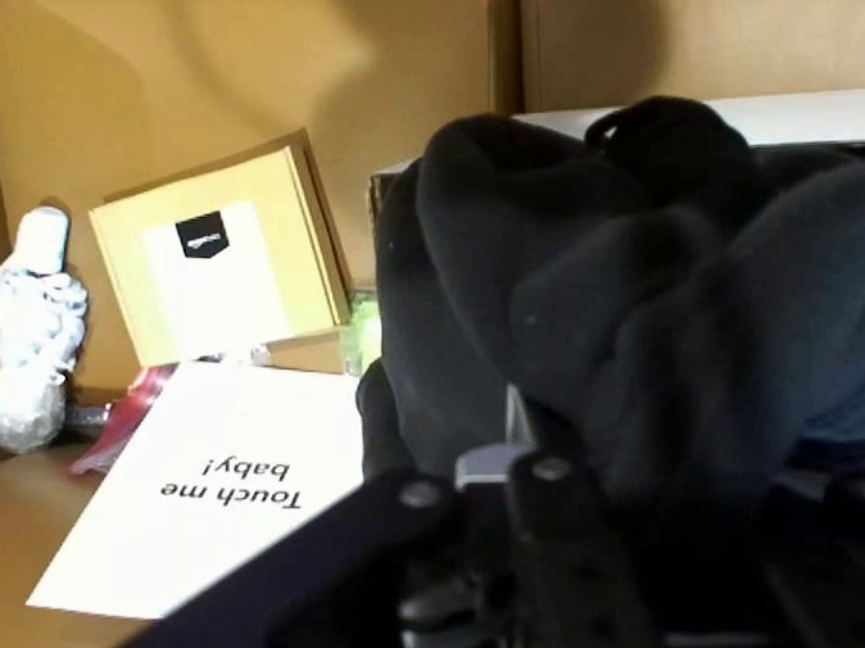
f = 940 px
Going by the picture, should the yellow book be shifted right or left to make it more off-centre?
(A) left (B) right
A
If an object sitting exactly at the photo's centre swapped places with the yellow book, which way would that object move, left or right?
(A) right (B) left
B
